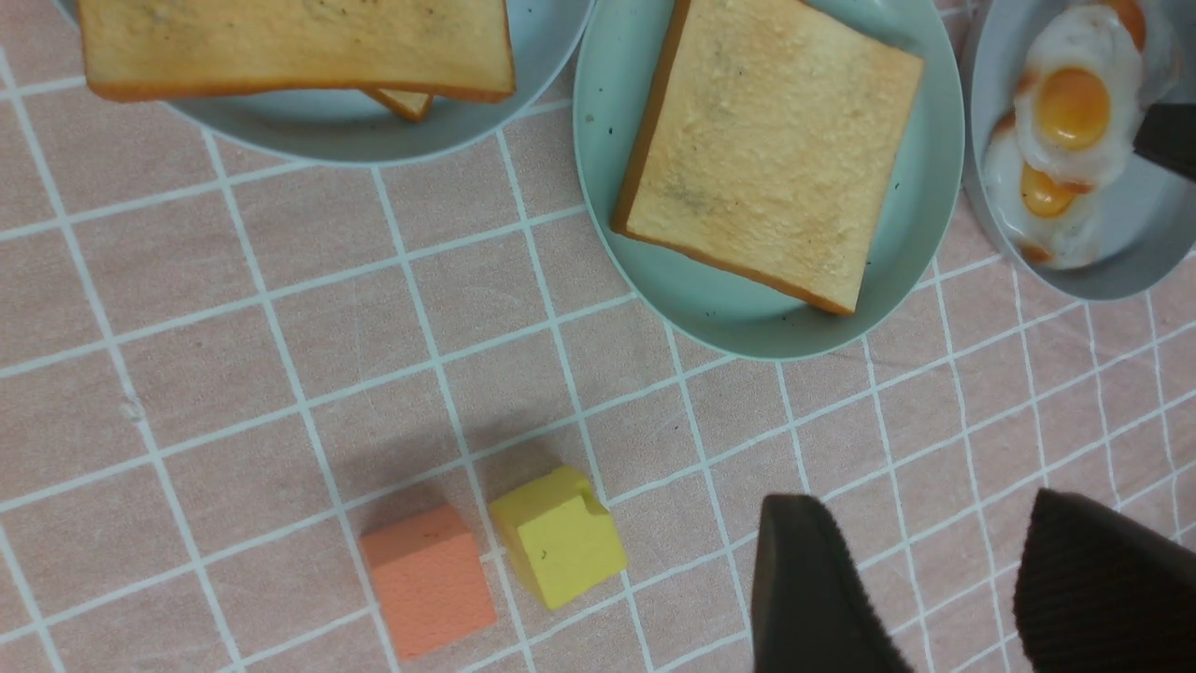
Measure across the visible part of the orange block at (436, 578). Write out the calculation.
True span: about 3.5 cm
Edge pixels: (379, 600), (479, 562)
Span in pixels = sqrt((479 - 379)^2 + (600 - 562)^2) = 107 px
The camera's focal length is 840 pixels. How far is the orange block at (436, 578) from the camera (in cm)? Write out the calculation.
Depth = focal length * true span / span in pixels = 840 * 3.5 / 107 = 27.5 cm
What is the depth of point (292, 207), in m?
0.293
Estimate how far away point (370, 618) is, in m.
0.317
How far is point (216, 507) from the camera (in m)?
0.292
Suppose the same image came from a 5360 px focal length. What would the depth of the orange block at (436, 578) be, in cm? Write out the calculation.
Depth = focal length * true span / span in pixels = 5360 * 3.5 / 107 = 175.3 cm
